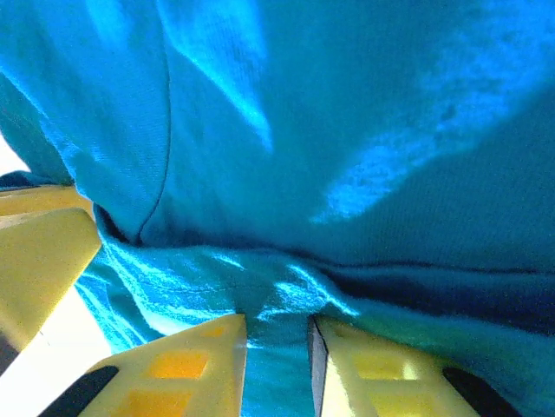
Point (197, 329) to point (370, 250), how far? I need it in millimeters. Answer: Close to 44 mm.
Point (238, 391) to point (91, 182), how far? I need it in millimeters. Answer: Close to 78 mm.
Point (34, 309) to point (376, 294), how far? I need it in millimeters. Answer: Close to 95 mm.
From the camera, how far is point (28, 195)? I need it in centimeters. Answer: Point (28, 195) sits about 13.9 cm away.
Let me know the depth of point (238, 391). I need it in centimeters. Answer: It's roughly 8.2 cm from the lens.
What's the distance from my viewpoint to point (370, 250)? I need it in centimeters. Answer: Close to 7.3 cm.
